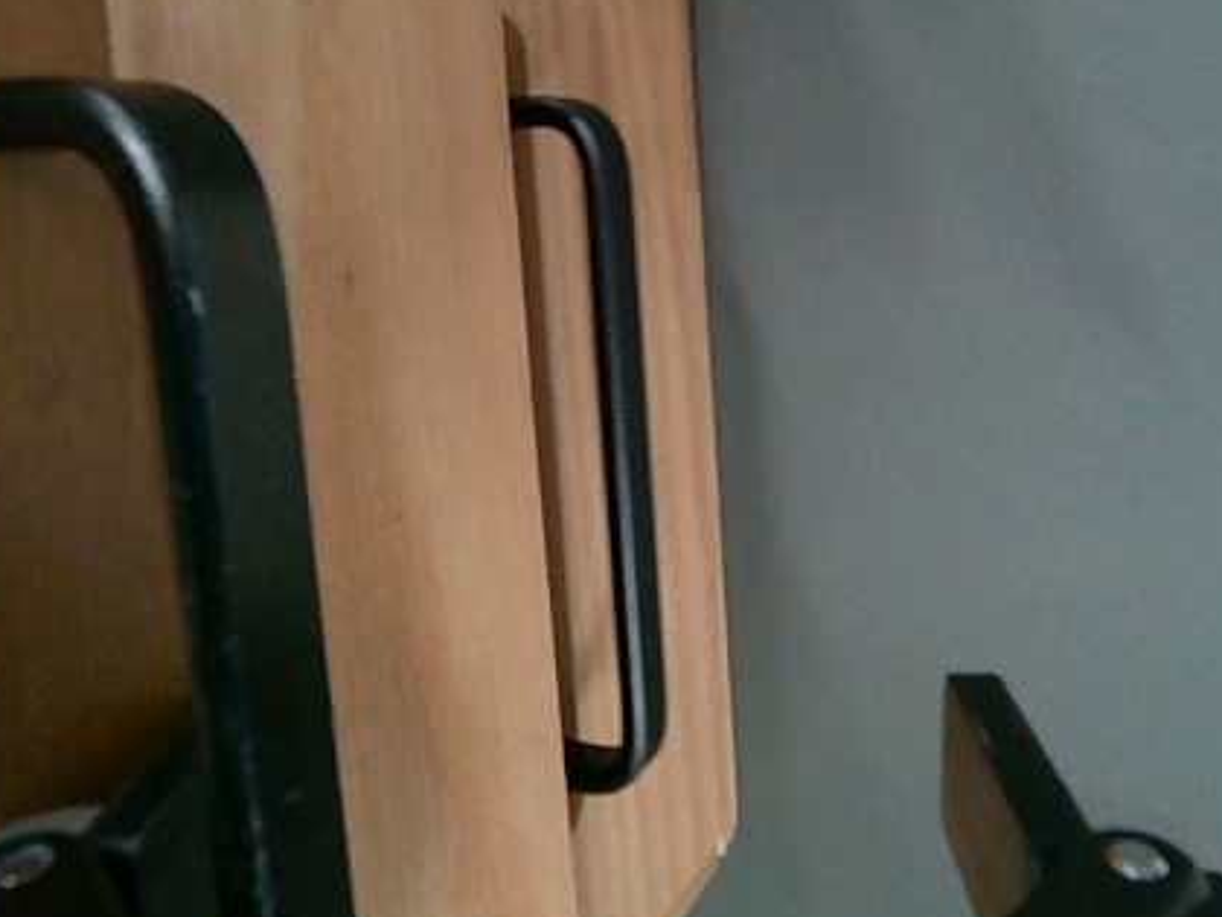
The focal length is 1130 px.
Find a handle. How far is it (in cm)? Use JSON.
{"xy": [208, 487], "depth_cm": 11.5}
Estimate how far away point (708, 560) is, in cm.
37.5
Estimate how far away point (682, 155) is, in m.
0.359
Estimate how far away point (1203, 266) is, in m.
0.319
